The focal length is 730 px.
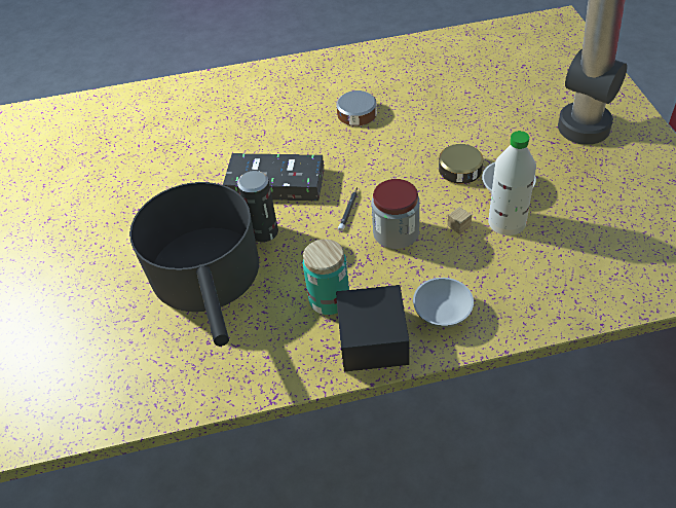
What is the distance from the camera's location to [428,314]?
119.4cm

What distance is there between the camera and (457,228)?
1.303 m

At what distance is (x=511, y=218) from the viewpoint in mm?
1267

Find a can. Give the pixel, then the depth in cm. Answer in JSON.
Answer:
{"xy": [259, 205], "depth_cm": 125.7}

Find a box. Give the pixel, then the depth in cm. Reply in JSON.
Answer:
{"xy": [373, 328], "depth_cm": 110.7}

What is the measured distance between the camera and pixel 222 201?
1300 millimetres

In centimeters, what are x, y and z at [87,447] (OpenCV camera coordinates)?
(-37.0, 28.7, 108.5)

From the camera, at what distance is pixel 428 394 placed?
2.049 meters

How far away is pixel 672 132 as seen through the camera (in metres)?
1.450

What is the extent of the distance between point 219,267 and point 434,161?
0.510m

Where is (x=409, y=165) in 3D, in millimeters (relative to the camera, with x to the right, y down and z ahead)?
(142, -176, 1441)

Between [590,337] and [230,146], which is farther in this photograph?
[230,146]

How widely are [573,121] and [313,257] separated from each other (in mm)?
648

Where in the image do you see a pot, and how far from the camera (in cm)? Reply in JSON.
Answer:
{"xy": [195, 240], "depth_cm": 134.3}

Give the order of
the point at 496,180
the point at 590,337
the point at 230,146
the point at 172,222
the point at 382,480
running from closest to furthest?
the point at 590,337 → the point at 496,180 → the point at 172,222 → the point at 230,146 → the point at 382,480

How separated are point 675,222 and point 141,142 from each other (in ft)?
3.500

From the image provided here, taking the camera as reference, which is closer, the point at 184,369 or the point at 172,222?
the point at 184,369

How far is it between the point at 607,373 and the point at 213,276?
1.340 m

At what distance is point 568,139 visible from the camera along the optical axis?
1.450 m

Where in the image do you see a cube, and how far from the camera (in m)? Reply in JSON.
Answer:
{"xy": [459, 220], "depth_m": 1.291}

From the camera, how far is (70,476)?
196.9cm
